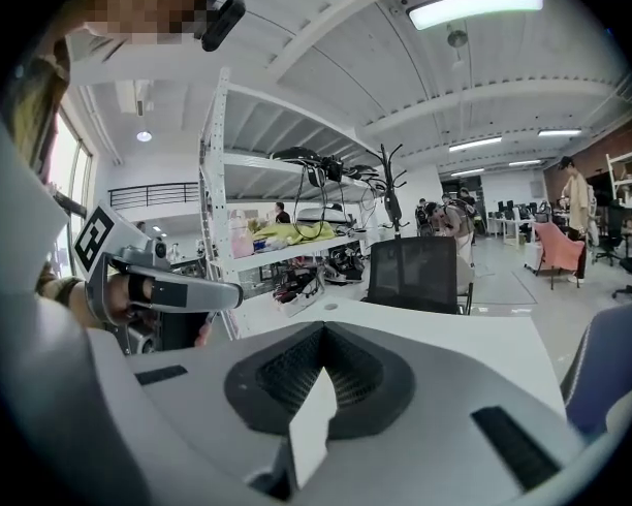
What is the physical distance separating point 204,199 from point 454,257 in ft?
5.04

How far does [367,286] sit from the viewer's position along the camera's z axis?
44.66 inches

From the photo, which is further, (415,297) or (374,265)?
(374,265)

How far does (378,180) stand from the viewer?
1.24 metres

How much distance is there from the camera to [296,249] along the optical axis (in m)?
0.75

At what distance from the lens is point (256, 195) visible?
117.7 centimetres

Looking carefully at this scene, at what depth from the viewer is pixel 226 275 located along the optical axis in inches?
21.12

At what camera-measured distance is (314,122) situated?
88.9cm

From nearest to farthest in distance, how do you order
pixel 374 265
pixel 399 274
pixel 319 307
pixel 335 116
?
pixel 319 307, pixel 399 274, pixel 374 265, pixel 335 116

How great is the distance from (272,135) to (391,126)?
91.25 inches

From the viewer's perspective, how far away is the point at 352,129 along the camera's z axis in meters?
2.08

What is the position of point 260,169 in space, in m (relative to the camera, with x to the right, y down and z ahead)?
(-0.264, -0.390, 0.661)

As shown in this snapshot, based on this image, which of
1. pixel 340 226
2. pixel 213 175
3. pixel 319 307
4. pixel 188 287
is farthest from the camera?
pixel 340 226

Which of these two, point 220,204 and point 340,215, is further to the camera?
point 340,215

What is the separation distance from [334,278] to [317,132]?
118.2 cm

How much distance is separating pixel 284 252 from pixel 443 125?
154.31 inches

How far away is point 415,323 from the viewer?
42.1 centimetres

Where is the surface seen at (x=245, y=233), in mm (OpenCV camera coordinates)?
(-292, -77, 612)

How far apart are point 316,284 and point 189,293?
0.92 metres

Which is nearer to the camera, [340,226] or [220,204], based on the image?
[220,204]

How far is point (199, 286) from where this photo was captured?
11.5 cm

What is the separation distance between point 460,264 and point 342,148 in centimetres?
148.4

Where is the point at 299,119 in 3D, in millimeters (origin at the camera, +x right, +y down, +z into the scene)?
(-118, -898, 846)
